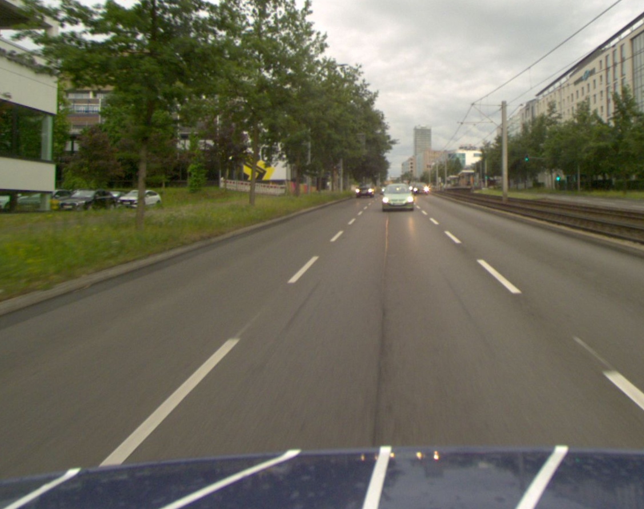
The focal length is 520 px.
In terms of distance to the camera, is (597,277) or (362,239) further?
(362,239)

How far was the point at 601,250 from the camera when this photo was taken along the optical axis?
10.8 meters

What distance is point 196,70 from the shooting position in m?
14.3

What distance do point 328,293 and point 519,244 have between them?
21.5ft

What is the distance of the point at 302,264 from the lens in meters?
11.2

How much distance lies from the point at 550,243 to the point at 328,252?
5484mm

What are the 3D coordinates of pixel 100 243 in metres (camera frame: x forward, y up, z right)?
(11.75, 0.30, -4.56)

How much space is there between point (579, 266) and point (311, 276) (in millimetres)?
4969

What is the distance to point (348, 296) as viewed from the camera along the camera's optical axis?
7.90 meters

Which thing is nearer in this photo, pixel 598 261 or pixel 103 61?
pixel 598 261

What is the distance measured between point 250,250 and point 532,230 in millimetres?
8505

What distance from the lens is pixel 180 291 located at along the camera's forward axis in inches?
352

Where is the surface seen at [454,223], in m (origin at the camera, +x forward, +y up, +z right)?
(18.96, 1.14, 5.04)

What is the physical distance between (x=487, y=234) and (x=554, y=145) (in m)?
61.7

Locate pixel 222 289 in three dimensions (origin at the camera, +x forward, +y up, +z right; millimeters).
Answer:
(8984, -521, -1550)

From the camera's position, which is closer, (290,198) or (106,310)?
(106,310)

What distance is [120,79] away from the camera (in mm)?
15032

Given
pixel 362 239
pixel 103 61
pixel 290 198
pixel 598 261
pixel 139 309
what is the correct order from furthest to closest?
1. pixel 290 198
2. pixel 362 239
3. pixel 103 61
4. pixel 598 261
5. pixel 139 309

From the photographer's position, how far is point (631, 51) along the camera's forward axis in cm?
7047

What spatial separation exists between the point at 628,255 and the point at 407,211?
58.7ft

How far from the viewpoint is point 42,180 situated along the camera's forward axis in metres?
27.6

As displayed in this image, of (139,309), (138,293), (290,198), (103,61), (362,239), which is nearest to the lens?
(139,309)

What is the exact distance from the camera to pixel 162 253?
479 inches
